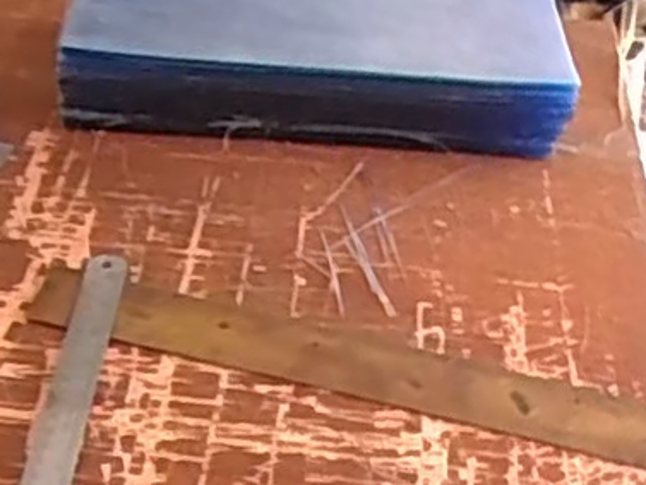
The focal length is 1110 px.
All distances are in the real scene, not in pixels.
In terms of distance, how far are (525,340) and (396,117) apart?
203 millimetres

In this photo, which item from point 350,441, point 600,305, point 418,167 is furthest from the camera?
point 418,167

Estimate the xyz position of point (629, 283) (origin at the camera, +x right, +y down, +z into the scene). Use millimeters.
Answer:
(211, 28, 756)

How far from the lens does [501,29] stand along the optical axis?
847 millimetres

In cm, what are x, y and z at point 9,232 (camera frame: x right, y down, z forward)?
(-21.1, -0.7, 75.5)

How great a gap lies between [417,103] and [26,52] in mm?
338

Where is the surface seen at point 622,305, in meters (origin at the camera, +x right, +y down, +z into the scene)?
(0.202, 0.043, 0.740)

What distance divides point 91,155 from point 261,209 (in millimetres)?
140

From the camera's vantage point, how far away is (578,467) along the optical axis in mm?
650

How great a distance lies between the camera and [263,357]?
2.249 feet

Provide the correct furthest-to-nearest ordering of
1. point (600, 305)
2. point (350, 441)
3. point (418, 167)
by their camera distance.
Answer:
point (418, 167), point (600, 305), point (350, 441)

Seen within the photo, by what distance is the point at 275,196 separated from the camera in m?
0.796

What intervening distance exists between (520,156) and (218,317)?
0.284 m

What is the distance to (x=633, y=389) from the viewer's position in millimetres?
700

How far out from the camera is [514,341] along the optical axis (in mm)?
717

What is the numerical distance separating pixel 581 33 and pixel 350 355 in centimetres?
42.8

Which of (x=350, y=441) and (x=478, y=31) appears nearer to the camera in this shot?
(x=350, y=441)

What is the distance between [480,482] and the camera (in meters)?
0.639

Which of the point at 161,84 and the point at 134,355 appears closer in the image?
the point at 134,355

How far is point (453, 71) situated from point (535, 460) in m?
0.299

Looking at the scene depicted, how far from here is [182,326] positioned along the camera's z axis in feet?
2.294

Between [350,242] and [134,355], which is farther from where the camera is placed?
[350,242]

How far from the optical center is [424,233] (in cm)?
77.8
